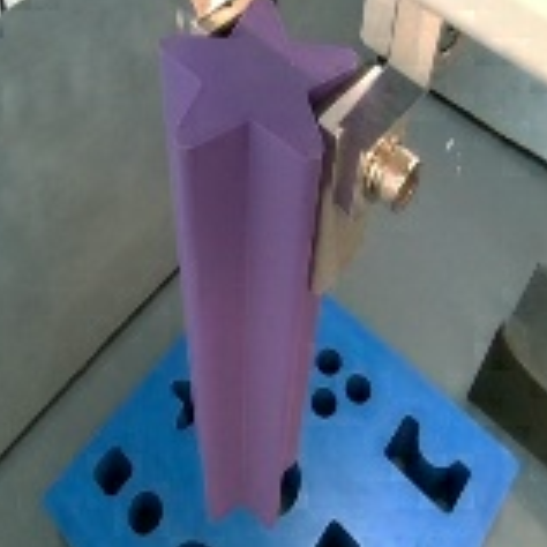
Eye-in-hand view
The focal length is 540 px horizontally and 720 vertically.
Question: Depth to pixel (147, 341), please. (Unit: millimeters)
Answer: 467 millimeters

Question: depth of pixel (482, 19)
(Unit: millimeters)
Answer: 74 millimeters

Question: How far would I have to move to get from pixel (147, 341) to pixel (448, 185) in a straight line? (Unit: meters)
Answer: 0.324 meters

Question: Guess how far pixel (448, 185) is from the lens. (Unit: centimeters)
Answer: 56.6 centimeters

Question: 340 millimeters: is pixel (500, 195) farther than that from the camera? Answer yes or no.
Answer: Yes

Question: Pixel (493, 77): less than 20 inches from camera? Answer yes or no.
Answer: No

